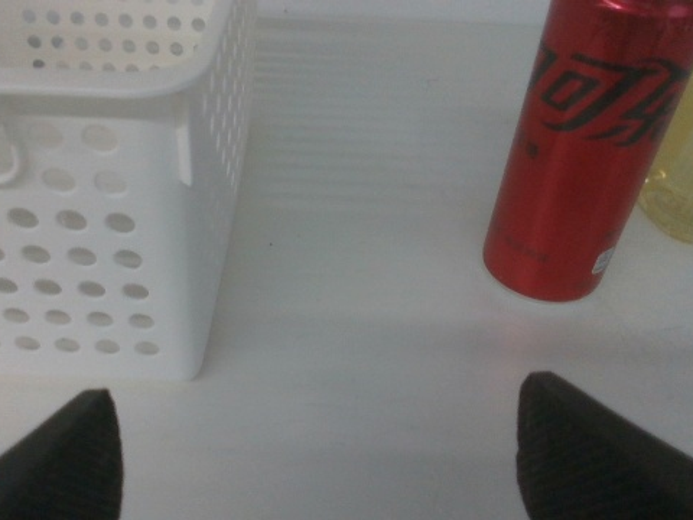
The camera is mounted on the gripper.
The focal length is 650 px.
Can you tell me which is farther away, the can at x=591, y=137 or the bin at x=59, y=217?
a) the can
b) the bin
a)
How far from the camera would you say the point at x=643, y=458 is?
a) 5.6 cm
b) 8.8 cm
b)
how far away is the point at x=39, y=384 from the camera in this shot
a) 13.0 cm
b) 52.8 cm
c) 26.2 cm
c)
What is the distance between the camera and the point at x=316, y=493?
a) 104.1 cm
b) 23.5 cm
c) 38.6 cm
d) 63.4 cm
b)
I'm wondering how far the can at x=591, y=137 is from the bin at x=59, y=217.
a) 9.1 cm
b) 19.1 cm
b)
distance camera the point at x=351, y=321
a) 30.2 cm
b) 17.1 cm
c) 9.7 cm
a)
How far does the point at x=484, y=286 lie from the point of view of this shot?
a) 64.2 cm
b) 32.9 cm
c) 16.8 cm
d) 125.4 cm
b)
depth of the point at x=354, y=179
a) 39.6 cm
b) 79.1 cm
a)
